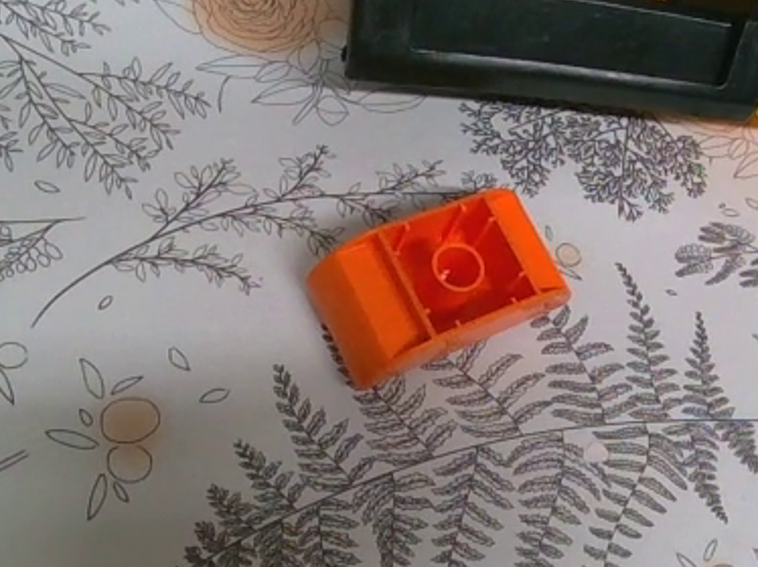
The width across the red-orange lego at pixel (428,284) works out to 33 mm.
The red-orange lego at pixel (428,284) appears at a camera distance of 193 mm.
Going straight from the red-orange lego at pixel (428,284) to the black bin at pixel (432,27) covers 64 mm.
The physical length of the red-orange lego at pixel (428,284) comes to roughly 58 mm.
